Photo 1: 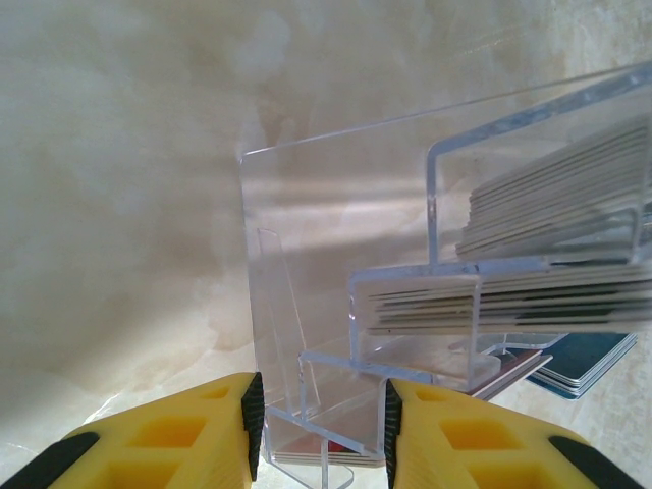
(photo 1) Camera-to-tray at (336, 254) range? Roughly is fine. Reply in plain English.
The z-distance from the camera to the tray at (336, 254) is 147 millimetres.

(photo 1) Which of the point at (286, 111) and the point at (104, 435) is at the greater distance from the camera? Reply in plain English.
Comparing the point at (286, 111) with the point at (104, 435), the object at greater depth is the point at (286, 111).

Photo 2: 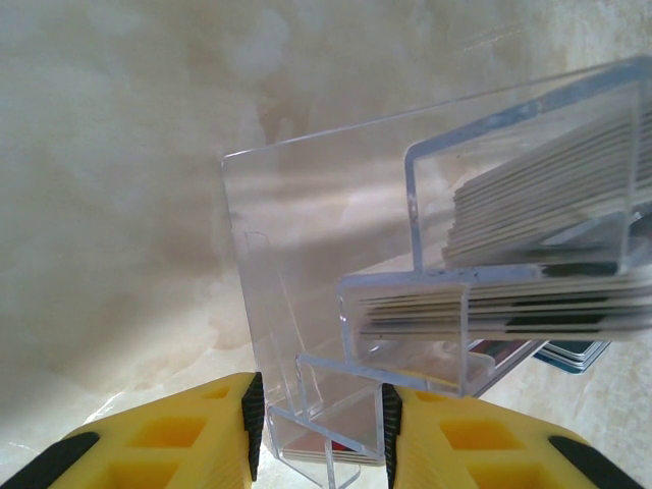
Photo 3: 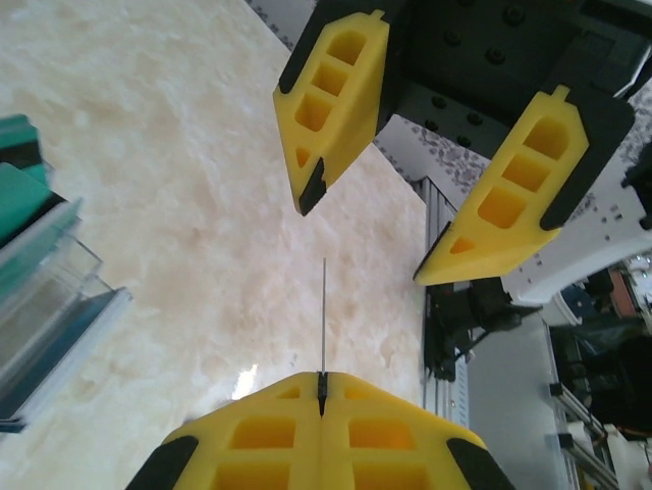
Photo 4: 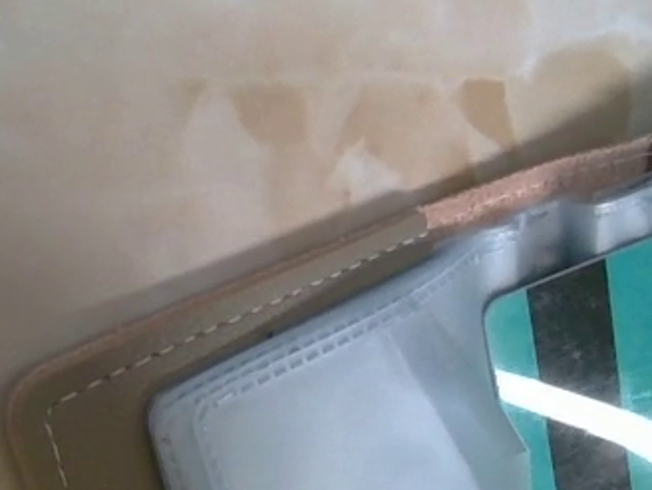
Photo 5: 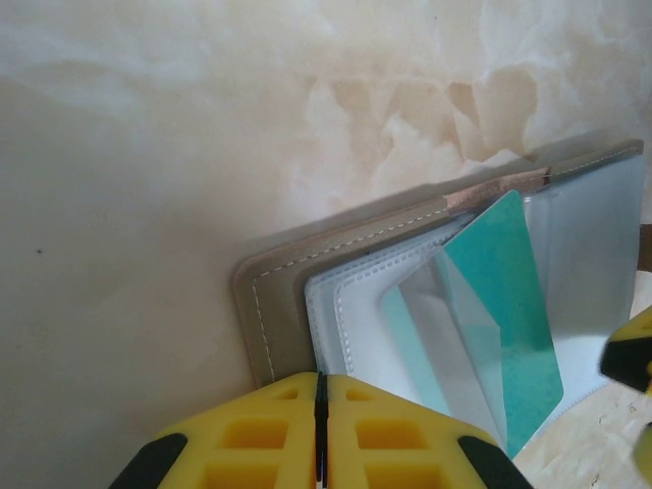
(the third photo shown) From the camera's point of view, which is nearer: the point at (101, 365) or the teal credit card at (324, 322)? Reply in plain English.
Out of the point at (101, 365) and the teal credit card at (324, 322), closest to the camera is the point at (101, 365).

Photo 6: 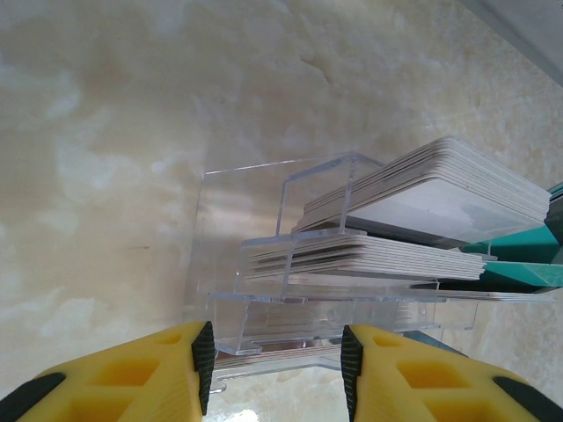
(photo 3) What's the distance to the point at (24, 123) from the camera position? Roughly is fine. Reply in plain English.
The distance between the camera and the point at (24, 123) comes out to 172 millimetres.

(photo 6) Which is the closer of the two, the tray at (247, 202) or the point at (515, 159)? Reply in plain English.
Of the tray at (247, 202) and the point at (515, 159), the one in front from the camera's view is the tray at (247, 202).

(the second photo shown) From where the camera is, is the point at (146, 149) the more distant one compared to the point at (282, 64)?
No

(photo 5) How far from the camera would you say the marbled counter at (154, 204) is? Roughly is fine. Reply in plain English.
The distance between the lens and the marbled counter at (154, 204) is 71 millimetres.

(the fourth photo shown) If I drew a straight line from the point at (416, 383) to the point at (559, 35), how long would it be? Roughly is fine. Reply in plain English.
The 3D distance between the point at (416, 383) and the point at (559, 35) comes to 57 millimetres.

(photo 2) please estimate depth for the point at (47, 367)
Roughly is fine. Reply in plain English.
The range from the camera to the point at (47, 367) is 93 millimetres.

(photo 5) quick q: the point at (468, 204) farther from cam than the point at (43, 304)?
Yes

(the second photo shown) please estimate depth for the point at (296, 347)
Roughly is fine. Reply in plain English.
The point at (296, 347) lies at roughly 138 millimetres from the camera.

